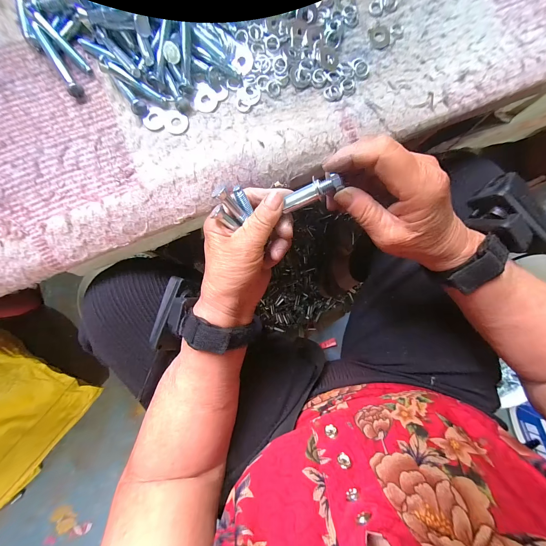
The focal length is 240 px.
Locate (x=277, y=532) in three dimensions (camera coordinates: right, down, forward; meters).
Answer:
(0.003, 0.192, 0.174)

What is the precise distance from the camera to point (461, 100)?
0.772 ft

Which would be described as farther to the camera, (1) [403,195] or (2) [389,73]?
(2) [389,73]

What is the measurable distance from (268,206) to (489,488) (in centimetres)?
24.3

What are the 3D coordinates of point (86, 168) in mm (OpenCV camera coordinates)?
(-168, -94, 212)

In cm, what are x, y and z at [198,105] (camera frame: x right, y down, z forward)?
(-7.1, -15.8, 22.2)

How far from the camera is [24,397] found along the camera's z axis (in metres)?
0.594

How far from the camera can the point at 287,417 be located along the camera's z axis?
0.291 meters

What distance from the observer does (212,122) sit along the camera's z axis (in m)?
0.223

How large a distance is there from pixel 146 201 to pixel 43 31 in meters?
0.164

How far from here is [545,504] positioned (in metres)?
0.145

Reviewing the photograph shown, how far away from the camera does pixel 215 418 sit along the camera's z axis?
0.218m

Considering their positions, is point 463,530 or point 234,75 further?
point 234,75

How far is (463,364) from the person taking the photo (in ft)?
1.000

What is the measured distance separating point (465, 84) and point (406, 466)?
1.166 ft

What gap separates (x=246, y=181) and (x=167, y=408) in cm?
22.3

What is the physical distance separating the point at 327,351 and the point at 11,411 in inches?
31.56

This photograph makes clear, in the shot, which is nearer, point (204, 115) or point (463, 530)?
point (463, 530)

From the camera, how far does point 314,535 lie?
0.163 metres

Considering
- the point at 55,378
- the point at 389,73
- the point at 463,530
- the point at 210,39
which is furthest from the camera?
the point at 55,378

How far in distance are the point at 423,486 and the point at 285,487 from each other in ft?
0.346

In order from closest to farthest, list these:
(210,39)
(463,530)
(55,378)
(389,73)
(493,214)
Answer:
1. (463,530)
2. (493,214)
3. (210,39)
4. (389,73)
5. (55,378)

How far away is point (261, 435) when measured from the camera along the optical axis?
277mm
